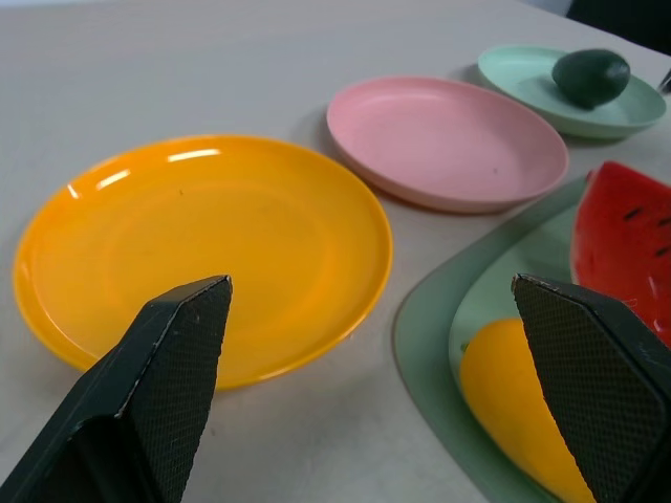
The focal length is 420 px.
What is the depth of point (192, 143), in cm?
28.6
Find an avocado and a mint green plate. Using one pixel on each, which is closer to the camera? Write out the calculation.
Avocado: pixel (590, 75), depth ≈ 41.1 cm
Mint green plate: pixel (523, 78), depth ≈ 46.5 cm
Compare the depths: 41.1 < 46.5
Answer: avocado
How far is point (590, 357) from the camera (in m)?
0.072
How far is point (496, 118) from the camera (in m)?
0.381
